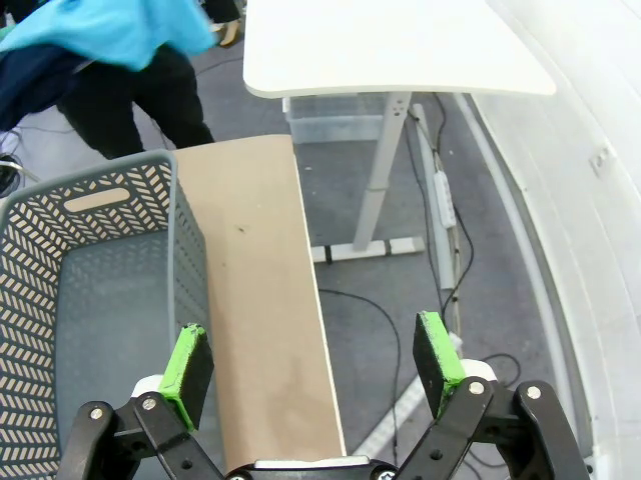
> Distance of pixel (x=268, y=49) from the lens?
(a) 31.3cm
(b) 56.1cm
b
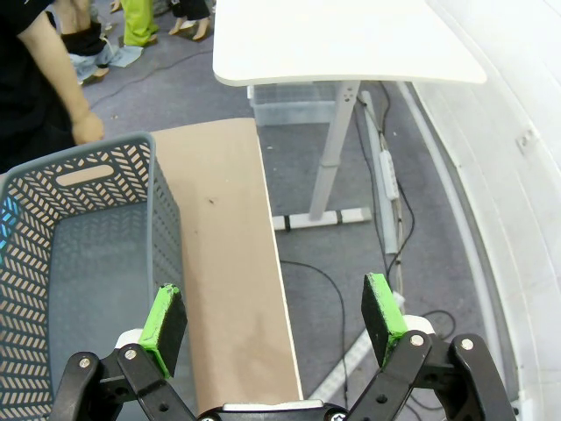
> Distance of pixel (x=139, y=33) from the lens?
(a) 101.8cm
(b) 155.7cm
b
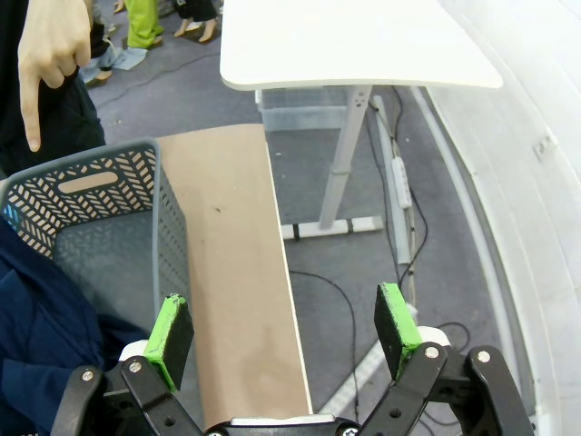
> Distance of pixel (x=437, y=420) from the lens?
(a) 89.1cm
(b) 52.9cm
a
